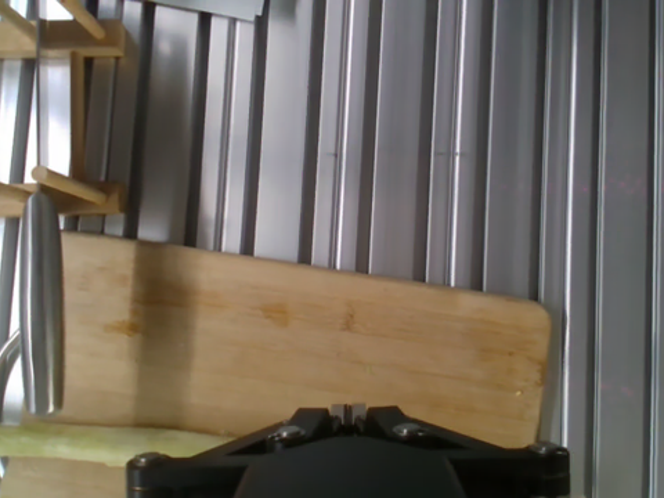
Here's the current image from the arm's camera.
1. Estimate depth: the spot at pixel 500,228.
About 43 cm
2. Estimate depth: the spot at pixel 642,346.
About 42 cm
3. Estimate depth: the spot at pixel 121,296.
About 41 cm
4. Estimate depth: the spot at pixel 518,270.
About 42 cm
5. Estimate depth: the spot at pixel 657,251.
About 42 cm
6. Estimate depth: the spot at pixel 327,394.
About 40 cm
